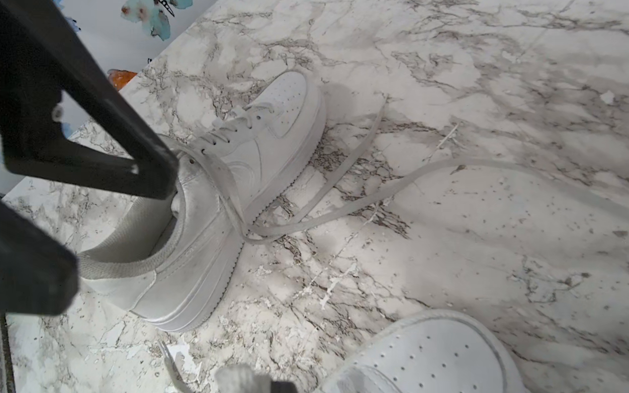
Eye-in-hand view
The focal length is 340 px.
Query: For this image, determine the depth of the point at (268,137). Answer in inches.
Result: 12.0 in
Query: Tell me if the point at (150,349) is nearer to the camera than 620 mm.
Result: yes
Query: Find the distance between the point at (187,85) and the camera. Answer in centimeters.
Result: 50.6 cm
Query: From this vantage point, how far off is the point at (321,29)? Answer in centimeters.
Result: 47.7 cm
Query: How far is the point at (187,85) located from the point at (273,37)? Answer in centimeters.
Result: 14.5 cm
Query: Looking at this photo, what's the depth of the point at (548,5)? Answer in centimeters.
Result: 38.3 cm
